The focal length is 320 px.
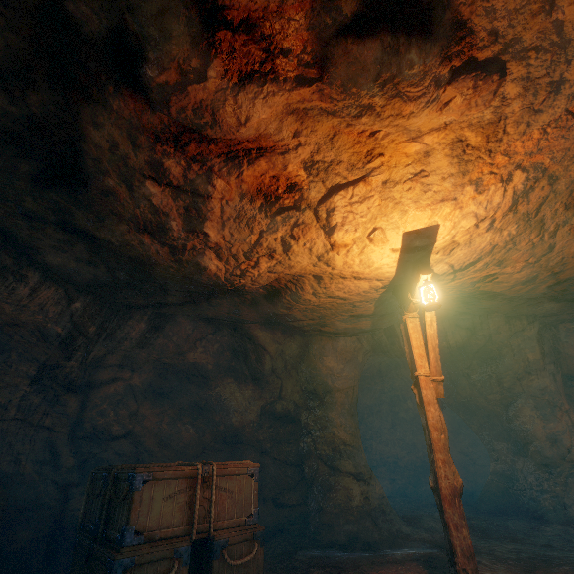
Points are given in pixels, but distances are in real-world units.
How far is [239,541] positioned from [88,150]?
571 centimetres

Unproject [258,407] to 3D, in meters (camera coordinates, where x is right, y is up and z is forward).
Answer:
(-0.82, -3.53, 9.17)

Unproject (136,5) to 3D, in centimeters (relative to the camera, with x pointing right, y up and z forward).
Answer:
(-117, 218, 257)

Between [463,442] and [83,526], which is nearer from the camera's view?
[83,526]

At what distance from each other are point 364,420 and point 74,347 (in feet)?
45.1

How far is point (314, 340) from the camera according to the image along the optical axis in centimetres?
918

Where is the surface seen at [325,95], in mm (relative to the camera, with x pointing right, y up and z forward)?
(358, 1769, 2993)

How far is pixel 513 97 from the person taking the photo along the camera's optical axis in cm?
346

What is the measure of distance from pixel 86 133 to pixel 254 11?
2361mm

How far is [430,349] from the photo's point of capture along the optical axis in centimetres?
497

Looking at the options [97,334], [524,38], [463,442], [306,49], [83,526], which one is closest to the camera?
[306,49]

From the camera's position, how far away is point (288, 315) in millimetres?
7435

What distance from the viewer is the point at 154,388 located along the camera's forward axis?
8674 mm

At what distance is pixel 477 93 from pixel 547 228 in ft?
10.4

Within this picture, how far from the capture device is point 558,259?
5.57 metres

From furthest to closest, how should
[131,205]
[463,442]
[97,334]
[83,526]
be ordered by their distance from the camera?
[463,442] → [97,334] → [83,526] → [131,205]

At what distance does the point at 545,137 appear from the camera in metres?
4.00

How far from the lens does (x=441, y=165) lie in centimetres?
405

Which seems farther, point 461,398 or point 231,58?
point 461,398

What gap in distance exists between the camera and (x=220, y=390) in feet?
29.9

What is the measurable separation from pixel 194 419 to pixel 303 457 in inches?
125

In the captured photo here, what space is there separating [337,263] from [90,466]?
7.64m

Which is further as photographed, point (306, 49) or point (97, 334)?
point (97, 334)
